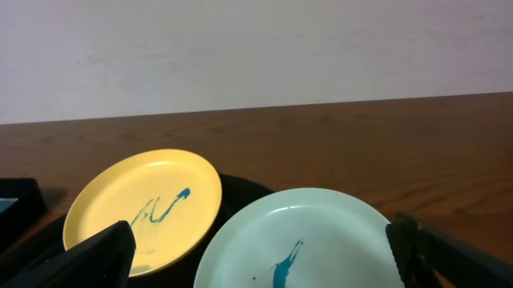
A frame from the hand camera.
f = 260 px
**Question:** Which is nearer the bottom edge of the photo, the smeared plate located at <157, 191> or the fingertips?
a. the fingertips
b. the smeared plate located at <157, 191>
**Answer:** a

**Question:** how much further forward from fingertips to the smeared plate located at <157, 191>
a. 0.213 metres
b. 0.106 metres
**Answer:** a

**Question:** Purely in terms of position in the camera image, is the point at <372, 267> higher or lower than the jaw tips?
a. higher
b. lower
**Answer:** b

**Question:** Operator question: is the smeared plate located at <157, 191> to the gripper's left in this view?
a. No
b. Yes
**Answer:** b

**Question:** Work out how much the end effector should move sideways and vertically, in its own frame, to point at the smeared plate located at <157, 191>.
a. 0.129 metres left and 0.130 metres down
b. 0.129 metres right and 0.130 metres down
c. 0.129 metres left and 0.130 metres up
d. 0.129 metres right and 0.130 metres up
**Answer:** a

